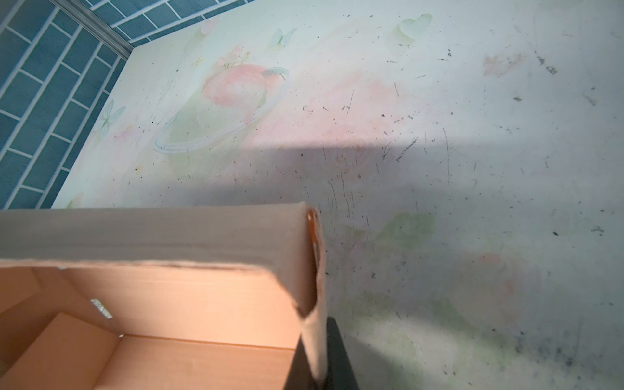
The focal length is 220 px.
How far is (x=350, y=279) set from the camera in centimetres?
19.0

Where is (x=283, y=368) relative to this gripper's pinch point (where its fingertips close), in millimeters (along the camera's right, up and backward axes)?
(-19, -40, -35)

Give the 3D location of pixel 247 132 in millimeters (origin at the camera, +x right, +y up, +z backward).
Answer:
(-97, 92, -305)

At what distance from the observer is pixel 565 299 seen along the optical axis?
0.448 feet

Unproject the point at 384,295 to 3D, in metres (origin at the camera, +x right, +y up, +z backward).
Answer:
(0.054, -0.069, -0.176)

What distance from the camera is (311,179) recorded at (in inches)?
9.41

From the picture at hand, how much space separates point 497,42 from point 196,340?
1.120 feet

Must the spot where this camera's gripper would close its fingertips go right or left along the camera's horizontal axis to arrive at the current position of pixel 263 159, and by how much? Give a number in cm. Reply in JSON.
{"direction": "left", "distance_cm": 6.7}

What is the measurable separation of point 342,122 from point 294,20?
8.56 inches

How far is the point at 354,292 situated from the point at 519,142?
0.569ft

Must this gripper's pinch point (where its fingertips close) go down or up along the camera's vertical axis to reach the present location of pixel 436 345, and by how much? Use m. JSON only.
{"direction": "down", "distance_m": 0.042}

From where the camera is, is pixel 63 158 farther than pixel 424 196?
Yes

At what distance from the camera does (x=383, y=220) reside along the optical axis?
19.6 cm

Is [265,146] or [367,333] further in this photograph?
[265,146]

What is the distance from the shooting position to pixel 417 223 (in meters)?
0.184

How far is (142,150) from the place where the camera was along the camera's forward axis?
40.7 cm

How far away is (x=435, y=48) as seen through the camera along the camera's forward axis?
0.753ft

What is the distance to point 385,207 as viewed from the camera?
0.198 meters

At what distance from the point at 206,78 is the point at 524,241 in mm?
486

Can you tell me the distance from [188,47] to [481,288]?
620 millimetres

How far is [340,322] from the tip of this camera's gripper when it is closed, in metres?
0.100

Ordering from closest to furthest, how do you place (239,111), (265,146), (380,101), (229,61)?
(380,101) < (265,146) < (239,111) < (229,61)

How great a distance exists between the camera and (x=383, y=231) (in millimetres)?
193

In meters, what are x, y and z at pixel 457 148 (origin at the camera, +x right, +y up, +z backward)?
(0.120, 0.045, -0.190)

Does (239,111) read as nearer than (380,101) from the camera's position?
No

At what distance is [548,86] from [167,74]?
60.6 cm

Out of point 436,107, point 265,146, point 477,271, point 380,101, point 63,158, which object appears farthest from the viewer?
point 63,158
